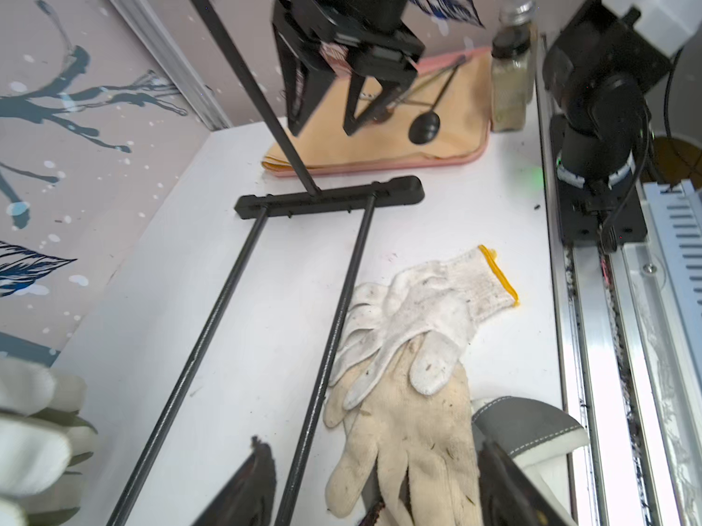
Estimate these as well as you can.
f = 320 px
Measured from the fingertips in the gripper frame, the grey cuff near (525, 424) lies 0.113 m right, 0.109 m down and 0.099 m forward.
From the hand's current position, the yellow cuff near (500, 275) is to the right.
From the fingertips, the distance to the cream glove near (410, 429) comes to 0.176 m.
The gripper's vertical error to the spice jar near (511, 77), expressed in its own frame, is 0.115 m up.
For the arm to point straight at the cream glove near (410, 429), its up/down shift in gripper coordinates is 0.132 m down.
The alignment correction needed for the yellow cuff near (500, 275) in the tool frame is 0.133 m right and 0.061 m down.
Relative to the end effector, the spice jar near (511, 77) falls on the right.
